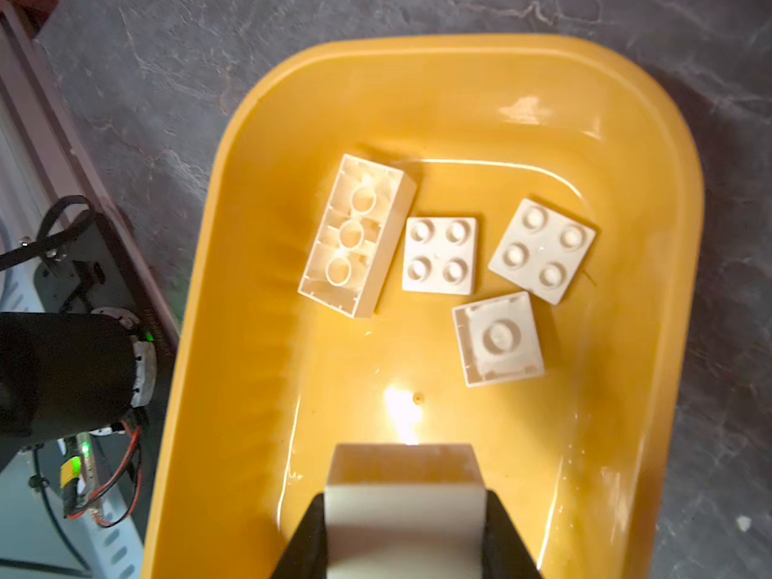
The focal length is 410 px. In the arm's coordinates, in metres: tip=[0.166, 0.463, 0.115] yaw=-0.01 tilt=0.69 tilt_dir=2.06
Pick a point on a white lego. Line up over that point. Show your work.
White lego: at (403, 539)
Spot straight below the gripper: (390, 520)
Offset right in the picture ≈ 0.008 m
Offset up in the picture ≈ 0.003 m
Picture right, in the arm's axes = (cos(yaw), sin(yaw)) = (cos(-0.01), sin(-0.01)) = (1.000, -0.010)
Picture up, in the arm's axes = (-sin(yaw), cos(yaw)) = (0.010, 1.000)
Move = offset right × picture right + offset up × picture up = 0.008 × (1.000, -0.010) + 0.003 × (0.010, 1.000) = (0.008, 0.003) m
New position = tip + move = (0.166, 0.463) + (0.008, 0.003) = (0.174, 0.466) m
Length of the move = √(0.008² + 0.003²) = 0.009 m
Already lined up (within 0.02 m)? 0.009 < 0.02, so yes
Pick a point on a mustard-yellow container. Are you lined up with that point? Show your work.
Mustard-yellow container: at (197, 323)
Spot straight below the gripper: (390, 520)
Offset right in the picture ≈ -0.092 m
Offset up in the picture ≈ 0.045 m
Picture right, in the arm's axes = (cos(yaw), sin(yaw)) = (cos(-0.01), sin(-0.01)) = (1.000, -0.010)
Picture up, in the arm's axes = (-sin(yaw), cos(yaw)) = (0.010, 1.000)
Move = offset right × picture right + offset up × picture up = -0.092 × (1.000, -0.010) + 0.045 × (0.010, 1.000) = (-0.092, 0.046) m
New position = tip + move = (0.166, 0.463) + (-0.092, 0.046) = (0.074, 0.509) m
Length of the move = √((-0.092)² + 0.046²) = 0.103 m
Lined up (within 0.02 m)? 0.103 ≥ 0.02, so no
